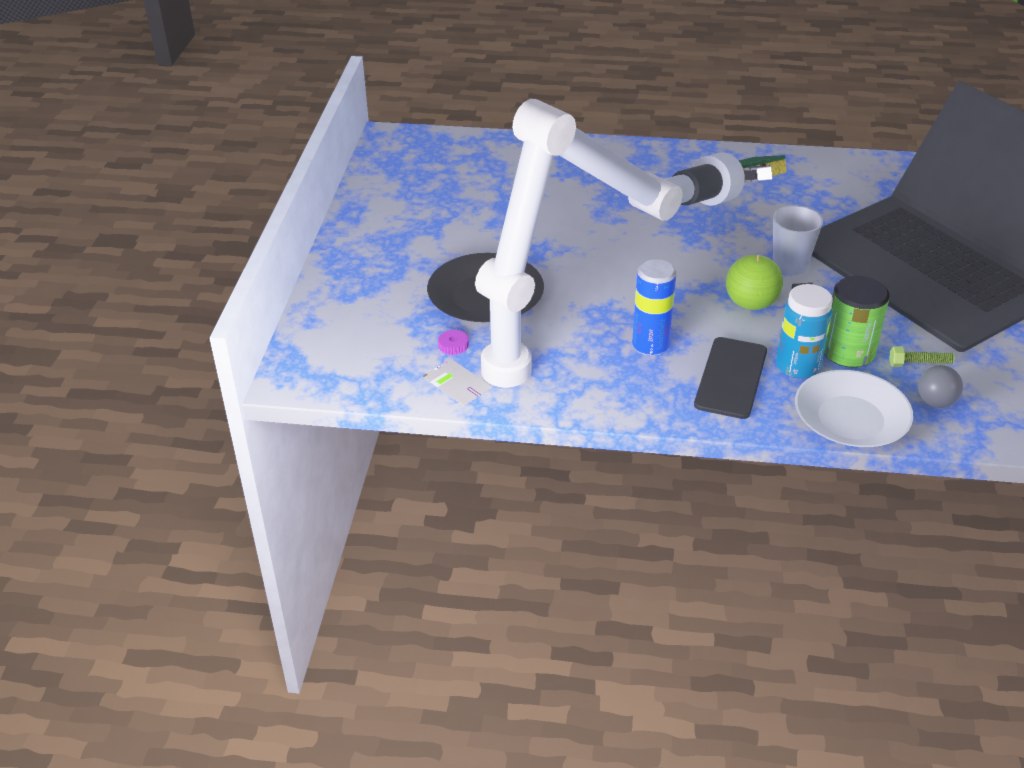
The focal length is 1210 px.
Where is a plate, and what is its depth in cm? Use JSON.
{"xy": [854, 408], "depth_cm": 161.5}
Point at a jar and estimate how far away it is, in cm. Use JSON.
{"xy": [804, 331], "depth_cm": 160.8}
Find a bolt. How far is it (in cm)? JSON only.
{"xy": [919, 357], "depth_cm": 167.5}
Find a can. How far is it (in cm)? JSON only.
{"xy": [856, 321], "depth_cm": 162.8}
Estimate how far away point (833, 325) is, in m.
1.659
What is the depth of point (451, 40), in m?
3.960
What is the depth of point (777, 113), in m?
3.572
